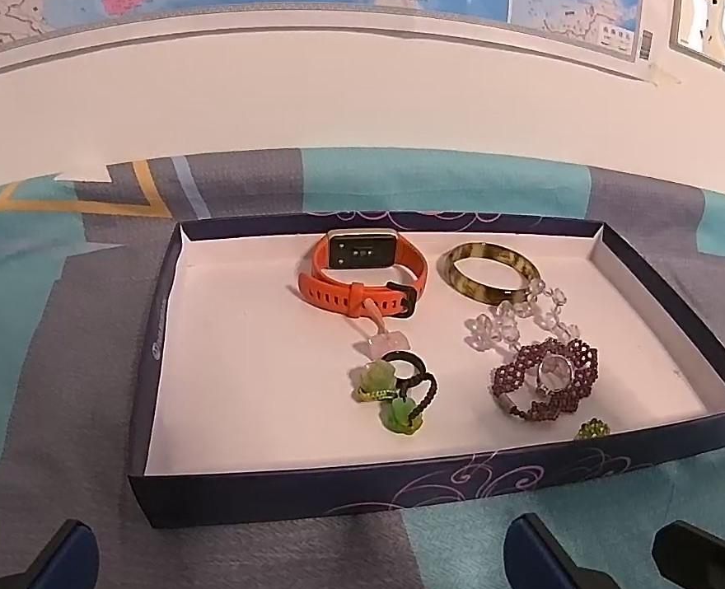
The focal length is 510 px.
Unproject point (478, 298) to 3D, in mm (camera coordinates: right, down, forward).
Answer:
(67, 1, 291)

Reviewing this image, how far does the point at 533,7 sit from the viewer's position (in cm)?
34.5

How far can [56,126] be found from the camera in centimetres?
31.6

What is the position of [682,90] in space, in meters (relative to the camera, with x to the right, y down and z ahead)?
(0.320, -0.215, 0.401)

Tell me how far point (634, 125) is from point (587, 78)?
0.242 feet

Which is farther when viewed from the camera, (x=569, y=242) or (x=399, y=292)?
(x=569, y=242)

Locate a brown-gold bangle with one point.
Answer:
(489, 270)

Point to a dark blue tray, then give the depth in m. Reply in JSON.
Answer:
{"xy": [378, 493], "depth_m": 0.165}

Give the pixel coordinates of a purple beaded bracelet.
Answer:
[543, 380]

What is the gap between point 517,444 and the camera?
0.206m

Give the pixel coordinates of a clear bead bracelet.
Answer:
(518, 322)

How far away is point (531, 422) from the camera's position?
8.57 inches

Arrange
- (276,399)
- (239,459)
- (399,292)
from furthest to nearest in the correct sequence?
(399,292) → (276,399) → (239,459)

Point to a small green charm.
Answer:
(592, 431)

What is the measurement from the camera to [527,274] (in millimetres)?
321

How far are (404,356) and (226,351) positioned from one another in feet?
0.280

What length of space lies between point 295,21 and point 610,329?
290 mm

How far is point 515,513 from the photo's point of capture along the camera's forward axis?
0.178 metres

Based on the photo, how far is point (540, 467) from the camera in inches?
6.89

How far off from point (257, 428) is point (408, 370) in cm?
7.8

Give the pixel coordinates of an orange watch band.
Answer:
[362, 273]

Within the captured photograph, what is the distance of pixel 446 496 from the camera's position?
0.175 m

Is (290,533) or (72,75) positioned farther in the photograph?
(72,75)
